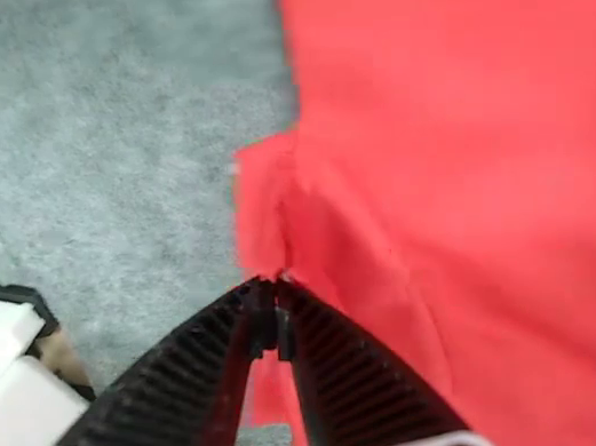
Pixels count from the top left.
Q1. Am I right that the point at (41, 174) is closer to the camera than the point at (327, 21), or not?
[1] No
[2] Yes
A1. [1] No

Q2. Check whether the distance from the camera to the point at (148, 270) is below 43 cm.
[1] No
[2] Yes
A2. [2] Yes

Q3. Which one is less deep in the scene, the point at (285, 17) or the point at (60, 222)?
[1] the point at (285, 17)
[2] the point at (60, 222)
A3. [1] the point at (285, 17)

